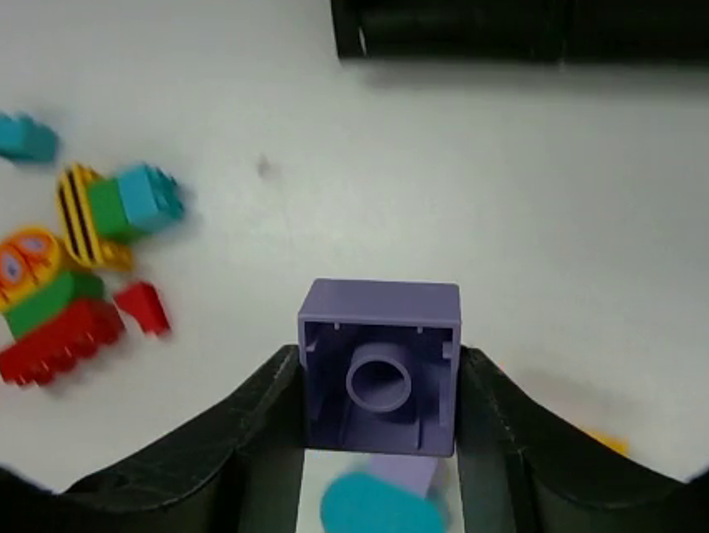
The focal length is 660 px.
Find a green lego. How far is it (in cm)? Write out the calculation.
Pixel: (42, 305)
Edge pixels: (8, 321), (97, 277)
Apparent span = sqrt((97 - 8)^2 + (321 - 277)^2) = 99 px
Physical span: about 5.3 cm
Distance from the camera = focal length * physical span / apparent span = 660 * 5.3 / 99 = 35.3 cm
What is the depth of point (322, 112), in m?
0.386
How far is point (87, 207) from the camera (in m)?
0.369
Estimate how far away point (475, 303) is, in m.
0.354
